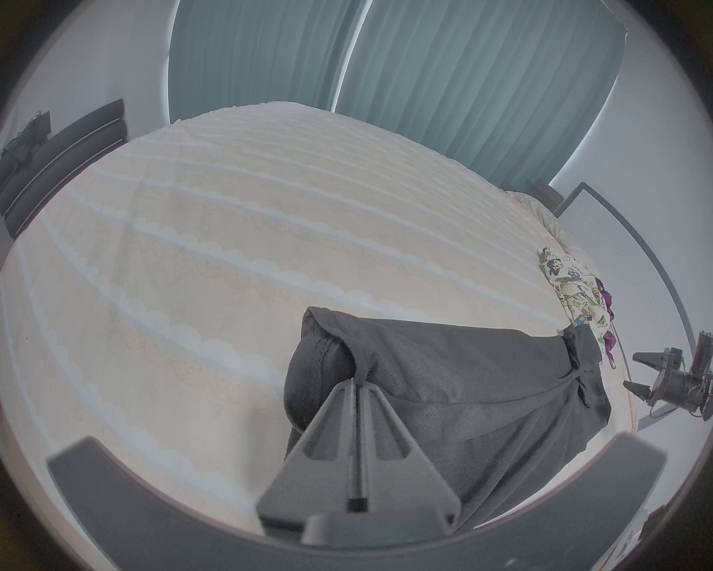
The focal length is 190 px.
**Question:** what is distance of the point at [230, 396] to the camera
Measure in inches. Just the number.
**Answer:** 4

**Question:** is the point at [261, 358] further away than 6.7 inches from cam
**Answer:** no

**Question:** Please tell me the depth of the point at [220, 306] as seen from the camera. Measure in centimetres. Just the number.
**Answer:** 13

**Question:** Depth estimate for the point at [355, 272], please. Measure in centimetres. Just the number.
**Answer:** 19

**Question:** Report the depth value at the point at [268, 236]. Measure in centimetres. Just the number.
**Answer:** 18

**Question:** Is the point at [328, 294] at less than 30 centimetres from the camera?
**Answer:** yes

